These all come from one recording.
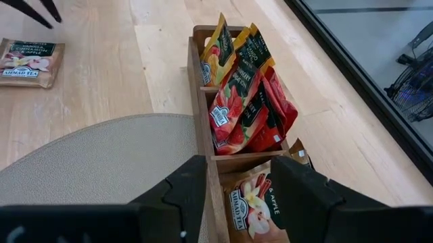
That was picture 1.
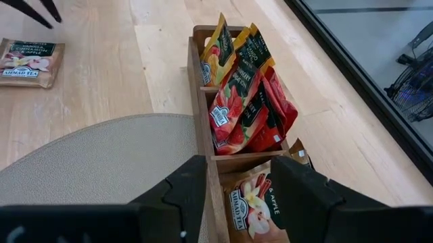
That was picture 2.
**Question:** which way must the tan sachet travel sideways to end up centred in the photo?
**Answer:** Right.

